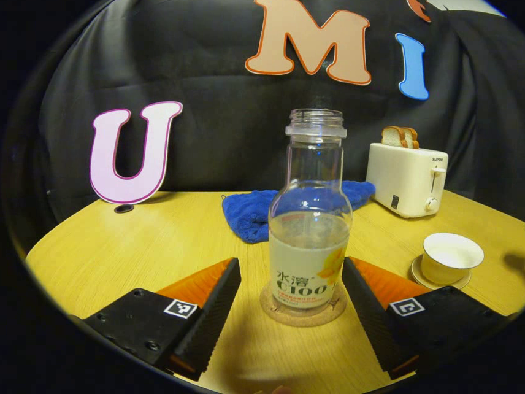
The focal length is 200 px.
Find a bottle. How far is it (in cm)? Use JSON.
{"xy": [308, 218], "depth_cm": 10.6}
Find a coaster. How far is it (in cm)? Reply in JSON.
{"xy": [289, 316], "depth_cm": 12.8}
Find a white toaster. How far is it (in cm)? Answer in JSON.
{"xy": [406, 170], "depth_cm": 32.8}
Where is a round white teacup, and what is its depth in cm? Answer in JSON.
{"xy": [442, 251], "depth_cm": 16.6}
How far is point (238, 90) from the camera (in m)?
0.397
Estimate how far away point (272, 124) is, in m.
0.439
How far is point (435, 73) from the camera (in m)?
0.440
